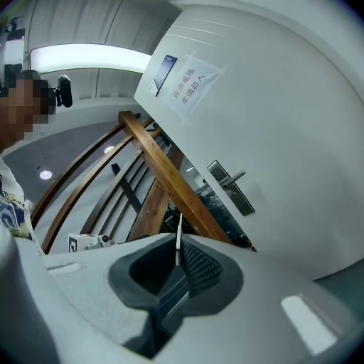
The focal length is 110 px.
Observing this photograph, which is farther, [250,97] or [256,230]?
[256,230]

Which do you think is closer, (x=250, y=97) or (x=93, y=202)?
(x=250, y=97)

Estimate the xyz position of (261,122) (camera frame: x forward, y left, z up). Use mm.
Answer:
(337, -315, 234)

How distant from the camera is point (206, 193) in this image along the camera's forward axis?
1.193 metres

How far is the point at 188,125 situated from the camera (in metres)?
0.534

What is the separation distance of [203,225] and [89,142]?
267.5 centimetres

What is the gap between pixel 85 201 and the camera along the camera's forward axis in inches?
60.63

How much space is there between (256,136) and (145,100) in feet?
2.486

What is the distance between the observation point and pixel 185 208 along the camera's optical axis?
82.9 centimetres

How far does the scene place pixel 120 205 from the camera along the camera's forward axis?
1801mm

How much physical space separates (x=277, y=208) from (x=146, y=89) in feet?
3.508

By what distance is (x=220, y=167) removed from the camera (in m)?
0.505

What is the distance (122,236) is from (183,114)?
1931 millimetres

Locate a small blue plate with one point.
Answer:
(163, 72)

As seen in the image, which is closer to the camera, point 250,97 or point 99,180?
point 250,97

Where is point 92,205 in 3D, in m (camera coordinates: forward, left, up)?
(1.579, 1.628, -0.425)

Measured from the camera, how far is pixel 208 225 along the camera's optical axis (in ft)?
2.598

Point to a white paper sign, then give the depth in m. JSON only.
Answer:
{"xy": [189, 85], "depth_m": 0.442}

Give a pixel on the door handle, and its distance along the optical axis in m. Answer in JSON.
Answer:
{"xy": [238, 176], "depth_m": 0.426}

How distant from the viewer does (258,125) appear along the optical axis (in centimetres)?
34.9
